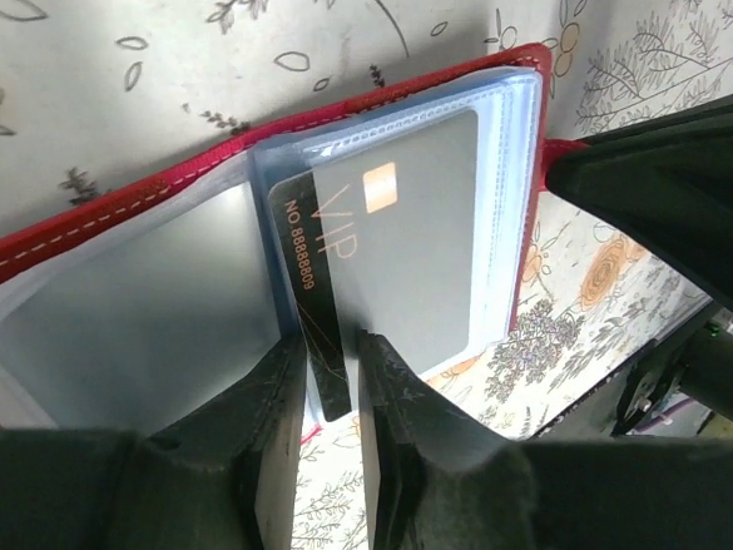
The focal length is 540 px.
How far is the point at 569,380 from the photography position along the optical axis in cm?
32.8

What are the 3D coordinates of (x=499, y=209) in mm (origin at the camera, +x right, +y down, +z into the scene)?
(36, -18, 147)

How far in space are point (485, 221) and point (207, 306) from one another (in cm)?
7.6

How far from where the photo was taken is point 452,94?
12.0 centimetres

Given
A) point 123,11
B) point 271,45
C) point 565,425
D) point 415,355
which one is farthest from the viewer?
point 565,425

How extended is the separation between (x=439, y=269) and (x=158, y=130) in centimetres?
8.1

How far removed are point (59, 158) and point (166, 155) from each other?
19 mm

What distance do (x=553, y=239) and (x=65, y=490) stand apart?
0.223m

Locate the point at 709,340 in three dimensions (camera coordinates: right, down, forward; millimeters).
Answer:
(278, 53, 446)

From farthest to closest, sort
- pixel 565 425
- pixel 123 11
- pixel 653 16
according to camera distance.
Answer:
pixel 565 425, pixel 653 16, pixel 123 11

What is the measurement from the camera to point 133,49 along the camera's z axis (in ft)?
0.300

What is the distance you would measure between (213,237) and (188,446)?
0.182 feet

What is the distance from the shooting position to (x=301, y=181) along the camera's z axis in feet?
0.373

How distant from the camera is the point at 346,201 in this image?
0.122m

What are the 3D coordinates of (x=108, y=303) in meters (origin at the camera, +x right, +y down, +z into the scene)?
(-0.052, 0.006, 0.106)

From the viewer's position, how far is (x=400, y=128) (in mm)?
118

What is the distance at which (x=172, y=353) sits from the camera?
0.120 meters

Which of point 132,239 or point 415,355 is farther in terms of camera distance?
point 415,355

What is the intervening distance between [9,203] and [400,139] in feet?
0.254

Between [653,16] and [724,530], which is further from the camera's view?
[653,16]

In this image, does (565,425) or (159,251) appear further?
(565,425)

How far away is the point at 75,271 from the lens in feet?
0.324

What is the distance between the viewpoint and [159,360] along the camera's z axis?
11.9 centimetres
